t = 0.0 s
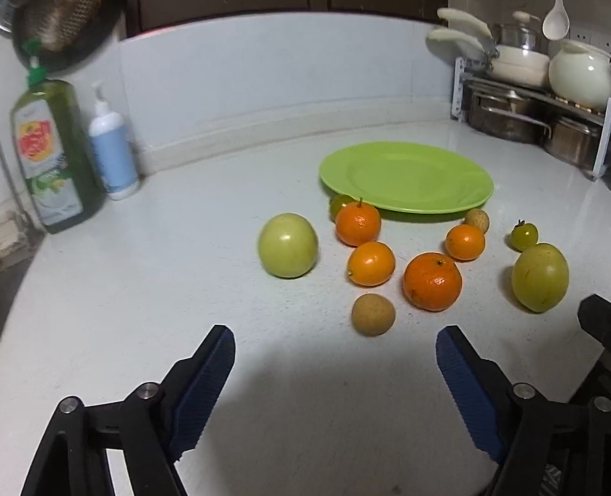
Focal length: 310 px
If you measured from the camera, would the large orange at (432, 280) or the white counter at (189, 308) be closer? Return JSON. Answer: {"answer": "large orange"}
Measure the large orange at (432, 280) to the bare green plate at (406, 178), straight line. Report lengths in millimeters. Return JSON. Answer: {"answer_mm": 218}
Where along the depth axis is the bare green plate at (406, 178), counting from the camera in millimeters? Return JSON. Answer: {"answer_mm": 367}
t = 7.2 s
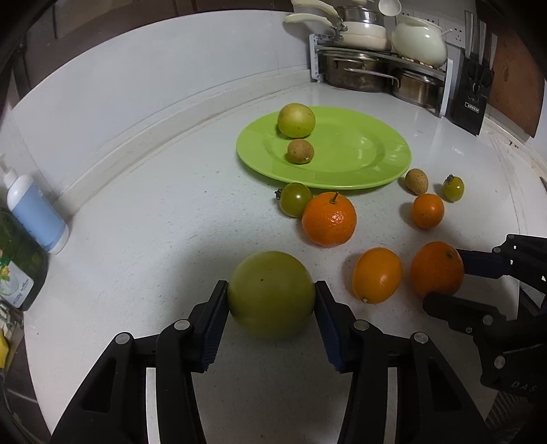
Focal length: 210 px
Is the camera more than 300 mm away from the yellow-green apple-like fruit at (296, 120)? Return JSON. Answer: {"answer": false}
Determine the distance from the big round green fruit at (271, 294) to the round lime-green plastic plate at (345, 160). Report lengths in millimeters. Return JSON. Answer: {"answer_mm": 186}
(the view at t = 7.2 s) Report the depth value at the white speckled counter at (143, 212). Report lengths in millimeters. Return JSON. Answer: {"answer_mm": 211}
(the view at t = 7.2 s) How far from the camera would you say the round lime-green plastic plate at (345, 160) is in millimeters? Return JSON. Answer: {"answer_mm": 216}
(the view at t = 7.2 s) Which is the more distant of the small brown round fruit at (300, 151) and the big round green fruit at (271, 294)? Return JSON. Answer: {"answer": "small brown round fruit"}
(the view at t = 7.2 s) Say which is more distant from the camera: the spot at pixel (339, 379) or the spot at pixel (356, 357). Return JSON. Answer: {"answer": "spot at pixel (339, 379)"}
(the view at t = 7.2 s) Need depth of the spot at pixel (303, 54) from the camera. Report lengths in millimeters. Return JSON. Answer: {"answer_mm": 451}
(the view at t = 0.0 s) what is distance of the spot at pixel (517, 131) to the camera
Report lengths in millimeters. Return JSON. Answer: {"answer_mm": 513}
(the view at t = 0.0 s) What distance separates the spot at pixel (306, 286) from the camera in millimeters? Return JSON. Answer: {"answer_mm": 233}
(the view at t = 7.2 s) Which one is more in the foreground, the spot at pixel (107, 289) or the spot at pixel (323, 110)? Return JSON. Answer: {"answer": "spot at pixel (107, 289)"}
